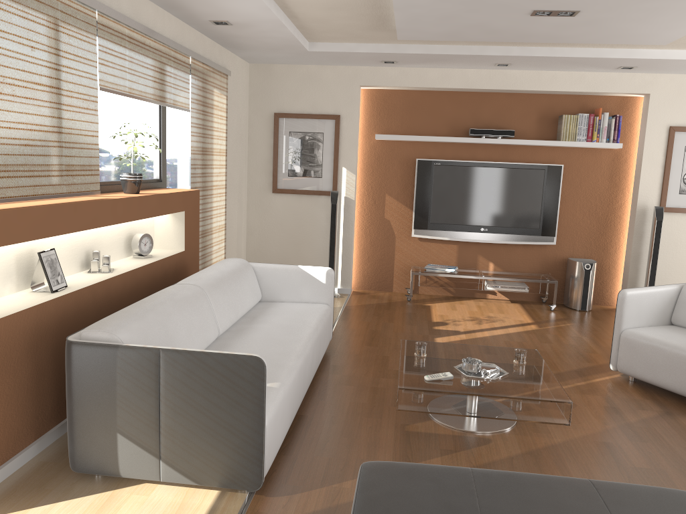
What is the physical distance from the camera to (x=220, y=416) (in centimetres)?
252

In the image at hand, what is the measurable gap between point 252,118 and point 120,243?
9.50 ft

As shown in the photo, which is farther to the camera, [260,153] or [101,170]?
[260,153]

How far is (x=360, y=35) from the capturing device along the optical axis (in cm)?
524

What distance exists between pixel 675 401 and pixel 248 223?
4556mm

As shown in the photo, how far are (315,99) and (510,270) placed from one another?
292 centimetres

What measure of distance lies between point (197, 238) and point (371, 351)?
67.9 inches

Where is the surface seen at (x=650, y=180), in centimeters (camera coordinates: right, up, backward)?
(323, 80, -623)

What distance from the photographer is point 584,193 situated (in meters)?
6.56

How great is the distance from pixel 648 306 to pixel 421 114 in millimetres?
3308

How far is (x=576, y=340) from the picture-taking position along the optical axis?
5262 mm

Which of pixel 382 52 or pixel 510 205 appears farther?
pixel 510 205

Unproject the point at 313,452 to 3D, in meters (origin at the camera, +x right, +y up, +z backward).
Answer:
(-0.15, -1.00, -3.03)

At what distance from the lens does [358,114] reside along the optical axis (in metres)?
6.47

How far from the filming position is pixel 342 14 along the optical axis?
4.54 meters

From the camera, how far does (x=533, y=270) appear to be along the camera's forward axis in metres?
6.75

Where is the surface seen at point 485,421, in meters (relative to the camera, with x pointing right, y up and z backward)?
(0.83, -0.96, -3.47)

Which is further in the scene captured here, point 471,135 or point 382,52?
point 471,135

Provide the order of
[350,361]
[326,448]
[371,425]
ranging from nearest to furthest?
[326,448] < [371,425] < [350,361]

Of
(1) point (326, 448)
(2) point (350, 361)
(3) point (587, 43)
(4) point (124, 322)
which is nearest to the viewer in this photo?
(4) point (124, 322)

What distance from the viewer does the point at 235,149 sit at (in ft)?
20.4

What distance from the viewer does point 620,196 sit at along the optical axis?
653 centimetres

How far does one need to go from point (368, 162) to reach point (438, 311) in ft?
6.23
